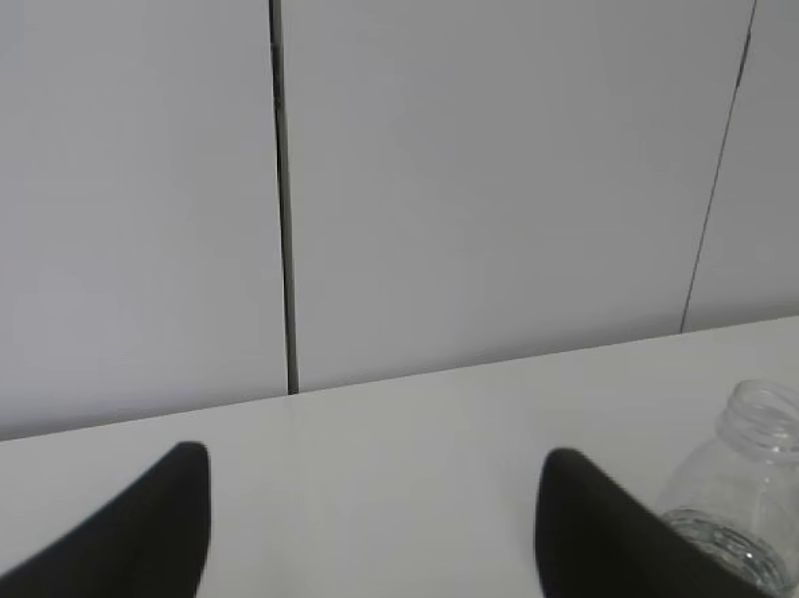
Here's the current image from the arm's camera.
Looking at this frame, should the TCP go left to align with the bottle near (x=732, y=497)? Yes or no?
no

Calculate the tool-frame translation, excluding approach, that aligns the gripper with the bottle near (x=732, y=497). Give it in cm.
right 14, down 10

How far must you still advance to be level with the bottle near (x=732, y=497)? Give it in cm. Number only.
12

